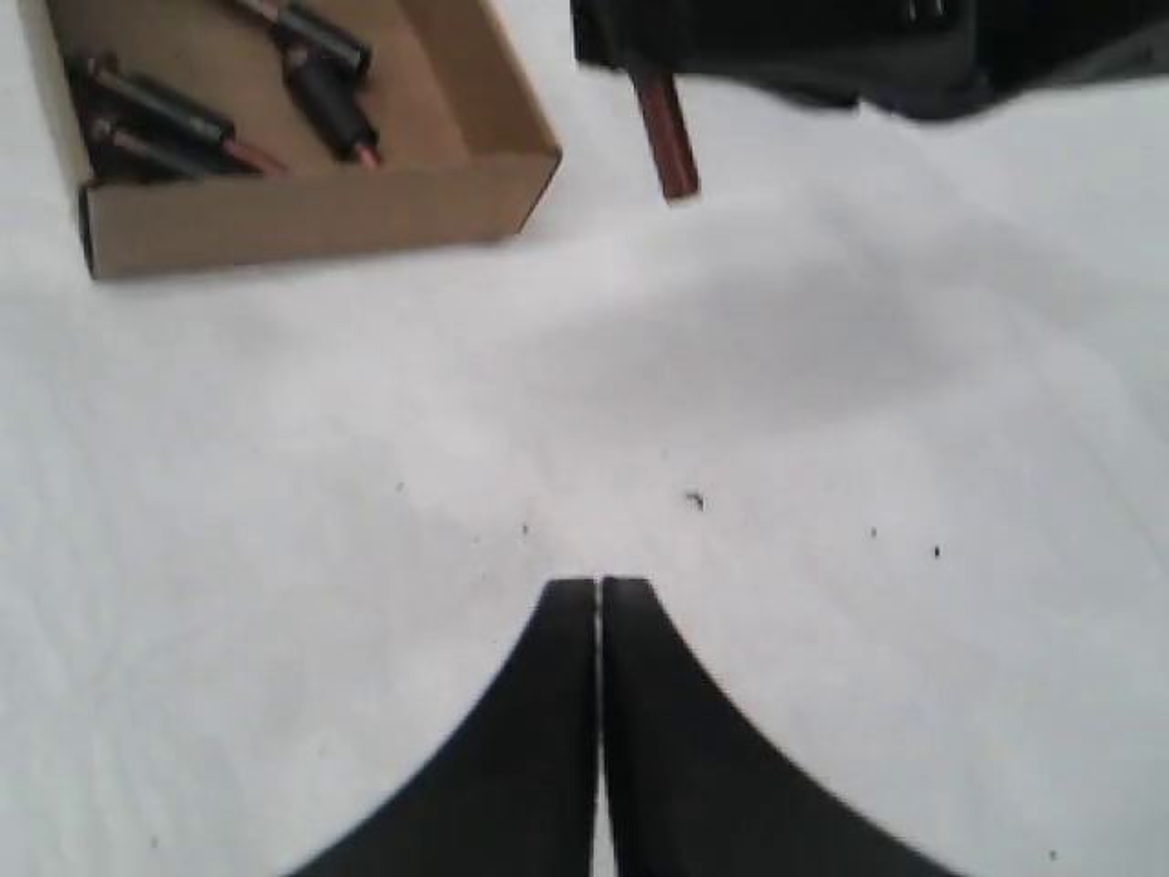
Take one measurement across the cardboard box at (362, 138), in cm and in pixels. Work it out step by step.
Real span ≈ 17.2 cm
Endpoints: (55, 138), (556, 138)
Apparent span = 556 - 55 = 501 px
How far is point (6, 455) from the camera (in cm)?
26.3
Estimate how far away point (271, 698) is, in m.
0.259
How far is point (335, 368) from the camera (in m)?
0.319
